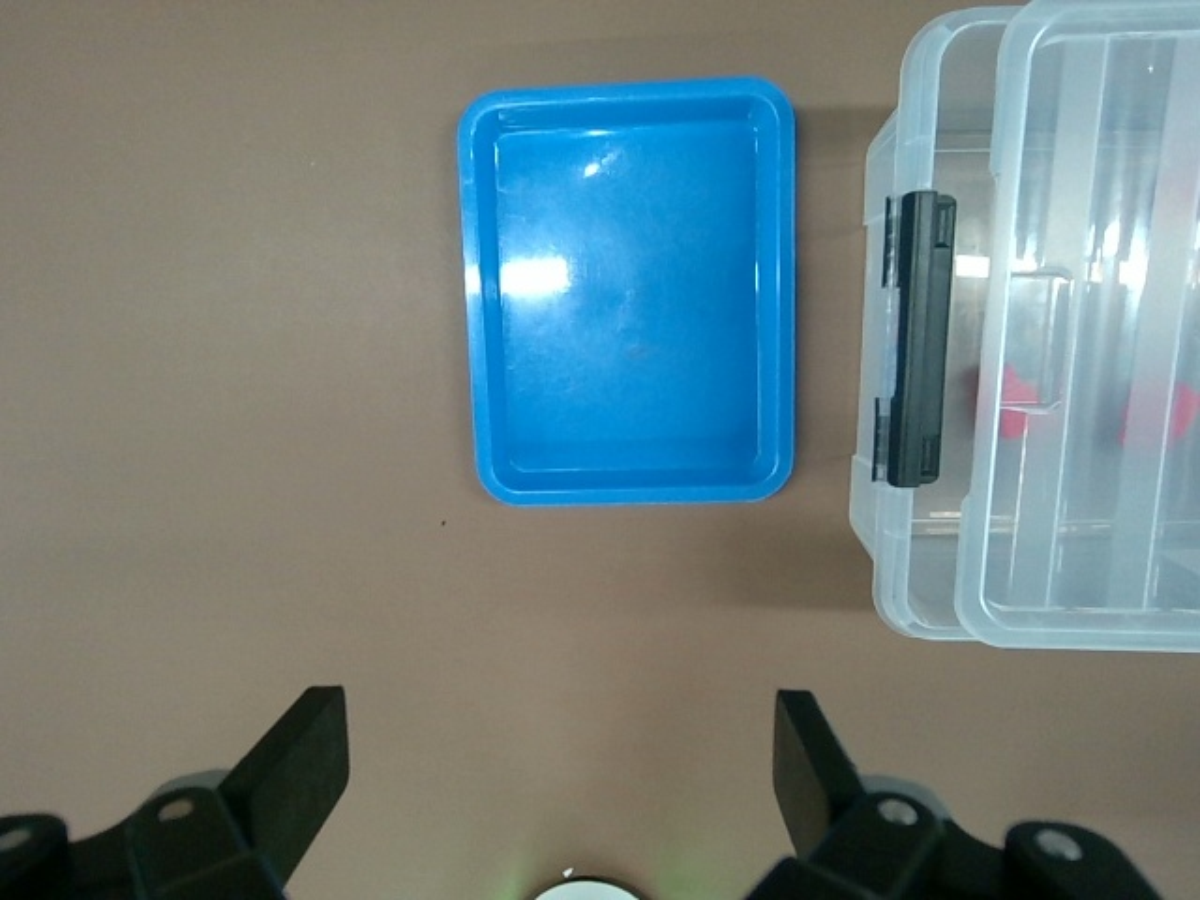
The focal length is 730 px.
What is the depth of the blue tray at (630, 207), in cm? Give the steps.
True span ≈ 32.9 cm
Edges: (625, 85), (634, 501)
Span in the image = √((634 - 625)² + (501 - 85)²) = 416 px
Depth = focal length × true span / span in the image = 730 × 32.9 / 416 = 57.7 cm
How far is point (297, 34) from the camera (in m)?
0.588
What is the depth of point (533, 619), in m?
0.662
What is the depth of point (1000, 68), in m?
0.411
